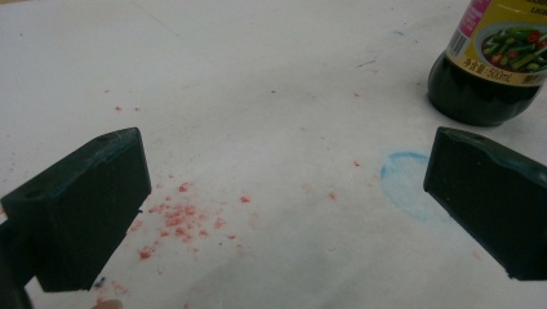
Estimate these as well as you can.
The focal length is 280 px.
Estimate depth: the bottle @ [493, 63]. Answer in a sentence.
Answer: It's about 9.1 in away.
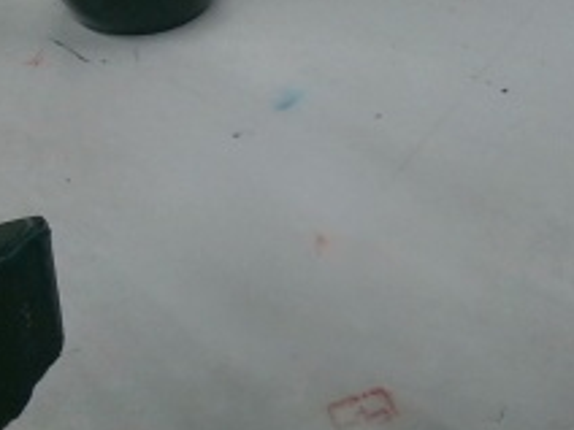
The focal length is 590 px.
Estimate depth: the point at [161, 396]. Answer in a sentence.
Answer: It's about 5.1 in away.
